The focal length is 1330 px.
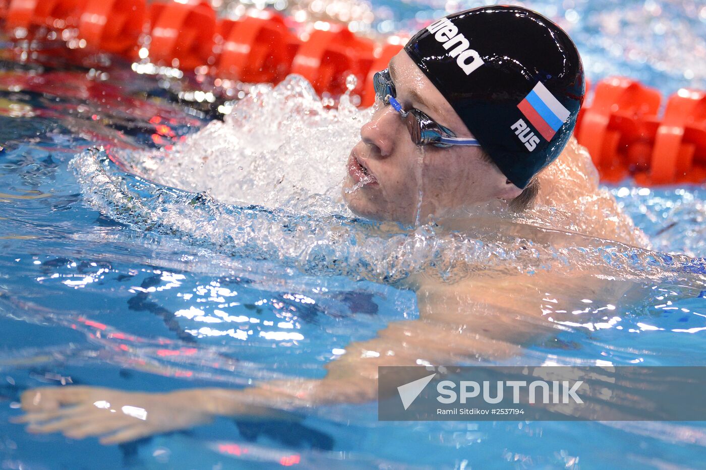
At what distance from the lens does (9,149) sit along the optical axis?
13.8 ft

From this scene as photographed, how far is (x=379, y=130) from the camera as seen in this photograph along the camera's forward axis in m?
3.29

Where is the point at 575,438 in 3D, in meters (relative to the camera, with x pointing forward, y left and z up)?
(2.56, -0.43, -0.39)

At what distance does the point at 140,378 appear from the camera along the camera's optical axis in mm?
2510

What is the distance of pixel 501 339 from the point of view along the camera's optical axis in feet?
9.58

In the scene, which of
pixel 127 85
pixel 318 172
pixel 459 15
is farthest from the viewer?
pixel 127 85

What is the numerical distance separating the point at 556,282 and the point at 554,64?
550 millimetres

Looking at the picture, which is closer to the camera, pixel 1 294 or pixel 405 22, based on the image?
pixel 1 294

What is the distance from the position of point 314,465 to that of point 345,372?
347mm

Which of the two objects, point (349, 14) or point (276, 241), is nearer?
point (276, 241)

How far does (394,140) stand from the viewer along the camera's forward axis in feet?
10.8

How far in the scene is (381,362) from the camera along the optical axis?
266 cm

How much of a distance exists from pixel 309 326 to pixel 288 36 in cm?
461

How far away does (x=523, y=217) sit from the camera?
3.75m

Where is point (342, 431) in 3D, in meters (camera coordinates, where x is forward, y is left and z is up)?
(2.48, 0.02, -0.37)

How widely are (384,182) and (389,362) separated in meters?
0.77

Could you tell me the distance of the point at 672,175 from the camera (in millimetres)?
6453

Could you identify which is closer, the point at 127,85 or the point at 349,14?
the point at 127,85

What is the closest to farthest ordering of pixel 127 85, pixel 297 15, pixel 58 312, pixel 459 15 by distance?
pixel 58 312
pixel 459 15
pixel 127 85
pixel 297 15

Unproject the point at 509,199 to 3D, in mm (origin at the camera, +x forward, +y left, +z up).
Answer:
(3654, -431, 97)

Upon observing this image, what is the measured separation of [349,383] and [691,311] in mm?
1232

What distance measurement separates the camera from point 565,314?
10.5 feet

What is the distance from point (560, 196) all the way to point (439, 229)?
0.71m
